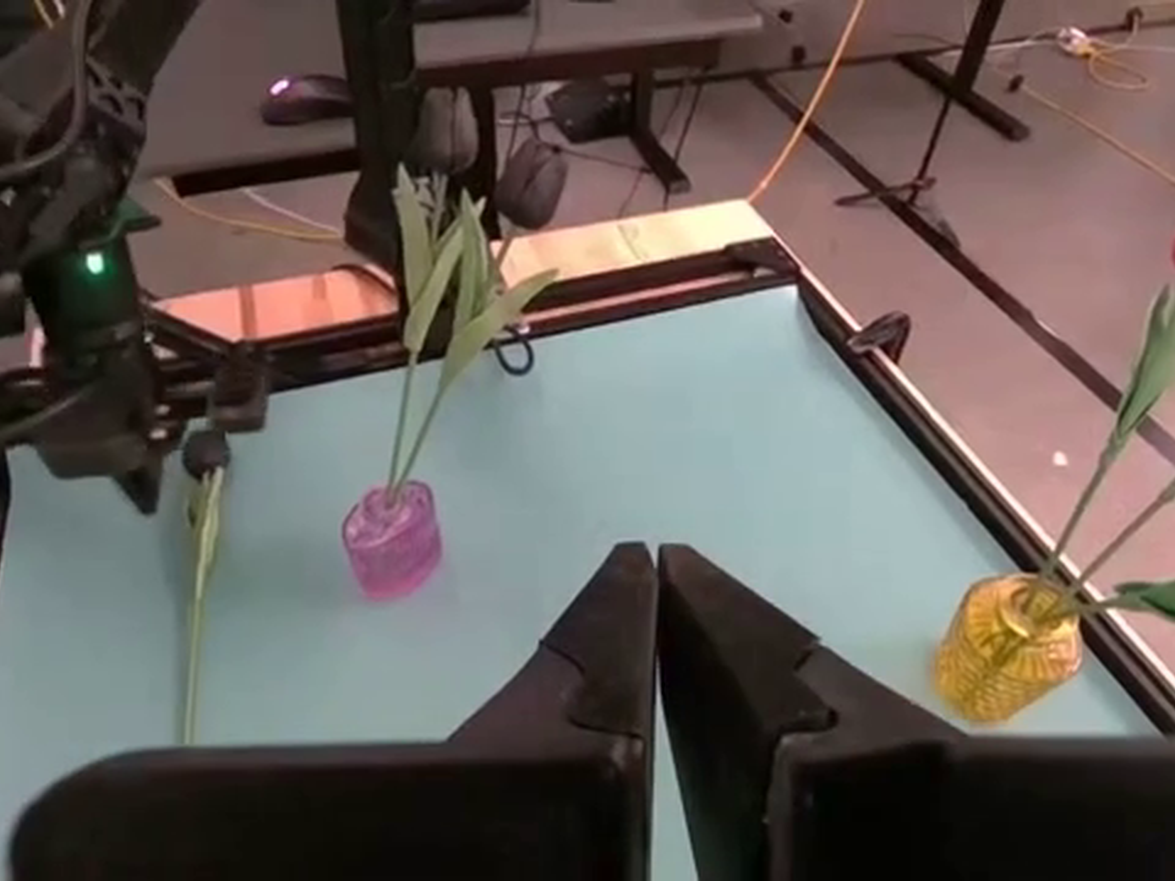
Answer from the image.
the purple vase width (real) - 6.4 cm
